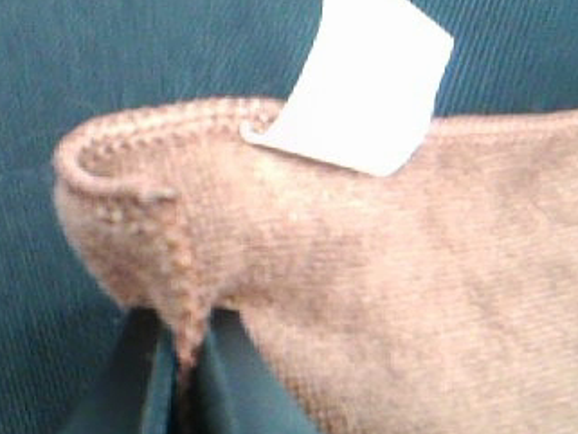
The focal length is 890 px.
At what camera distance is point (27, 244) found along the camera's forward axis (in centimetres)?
19.2

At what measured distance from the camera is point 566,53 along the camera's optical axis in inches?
9.07

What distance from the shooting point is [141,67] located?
21.6 centimetres

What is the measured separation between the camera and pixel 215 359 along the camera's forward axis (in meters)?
0.102

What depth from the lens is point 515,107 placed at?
221 millimetres

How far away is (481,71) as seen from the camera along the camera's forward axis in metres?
0.225

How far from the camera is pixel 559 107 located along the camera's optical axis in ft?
0.731

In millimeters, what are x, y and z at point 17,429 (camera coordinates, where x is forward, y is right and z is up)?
(173, -53, -42)

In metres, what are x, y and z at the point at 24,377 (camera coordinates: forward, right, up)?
(0.178, -0.053, -0.032)

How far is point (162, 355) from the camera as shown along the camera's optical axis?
0.335ft

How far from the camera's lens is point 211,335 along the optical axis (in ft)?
0.354
